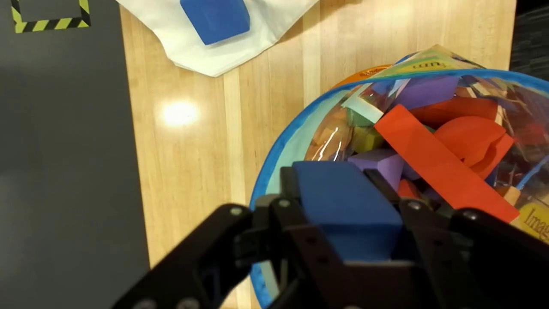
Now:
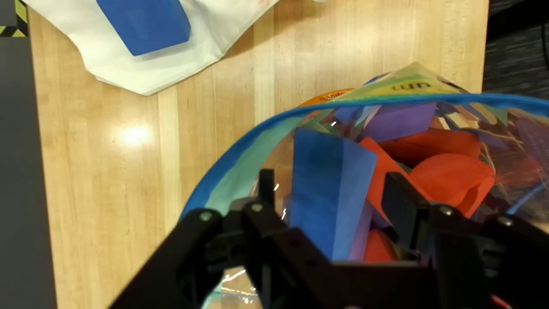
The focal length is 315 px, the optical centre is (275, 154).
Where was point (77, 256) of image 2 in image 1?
[162, 207]
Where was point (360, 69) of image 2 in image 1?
[396, 48]
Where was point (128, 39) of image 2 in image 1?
[202, 31]
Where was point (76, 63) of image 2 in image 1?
[158, 52]
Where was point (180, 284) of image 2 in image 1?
on the gripper
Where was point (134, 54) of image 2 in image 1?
[205, 43]
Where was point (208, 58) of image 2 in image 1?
[265, 44]
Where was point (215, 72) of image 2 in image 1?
[270, 55]
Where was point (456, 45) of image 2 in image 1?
[485, 22]
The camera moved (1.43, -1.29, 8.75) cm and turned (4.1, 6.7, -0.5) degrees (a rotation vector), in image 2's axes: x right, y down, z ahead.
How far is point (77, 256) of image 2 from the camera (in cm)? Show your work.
Same point in image 1: (162, 207)
Lens distortion: small
Corrected for the turn = (162, 207) rotated by (-4.1, -6.7, 0.5) degrees = (116, 233)
Shift in x = 116 - 77 = 39 px
Pixels from centre = 116 - 275 = -159 px
Depth = (focal length * move right - pixels from centre * move ahead) / shift = (315 * 1.43 - (-159) * 8.75) / 39 = (450.45 - (-1391.25)) / 39 = 1841.7 / 39 = 47.2 cm
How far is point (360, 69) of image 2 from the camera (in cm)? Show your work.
Same point in image 1: (396, 48)
Lens distortion: small
Corrected for the turn = (396, 48) rotated by (-4.1, -6.7, 0.5) degrees = (354, 77)
Shift in y = 77 - 69 = 8 px, too small to triangulate
Estimated depth: about 40.5 cm
